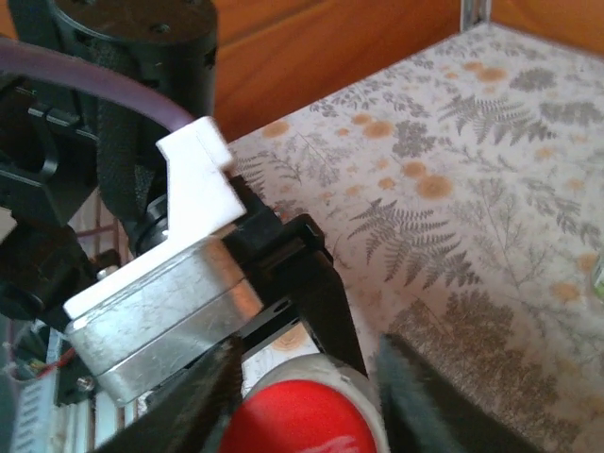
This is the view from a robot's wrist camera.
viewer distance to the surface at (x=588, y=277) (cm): 31.8
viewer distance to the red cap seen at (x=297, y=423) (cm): 6.9
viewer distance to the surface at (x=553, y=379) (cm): 27.5
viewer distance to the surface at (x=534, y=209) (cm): 37.7
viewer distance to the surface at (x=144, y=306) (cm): 8.4
